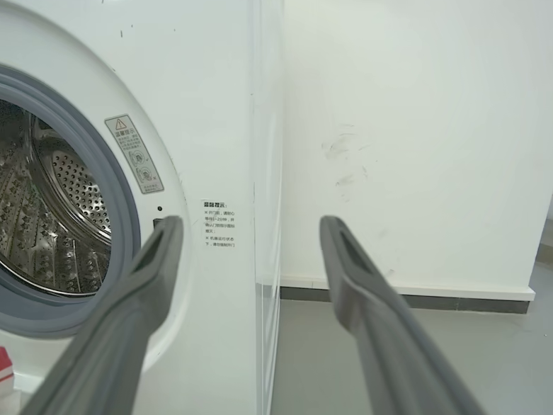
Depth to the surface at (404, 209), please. 95.1 cm
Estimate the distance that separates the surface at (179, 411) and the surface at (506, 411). 66.3 cm
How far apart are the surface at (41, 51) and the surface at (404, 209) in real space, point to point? 86.3 cm
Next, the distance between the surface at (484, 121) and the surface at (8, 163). 104.6 cm
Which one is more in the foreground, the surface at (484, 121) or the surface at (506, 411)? the surface at (506, 411)
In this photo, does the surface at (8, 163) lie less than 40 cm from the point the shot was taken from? no
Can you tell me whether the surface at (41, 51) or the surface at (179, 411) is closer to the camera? the surface at (41, 51)
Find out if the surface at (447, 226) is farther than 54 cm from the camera yes
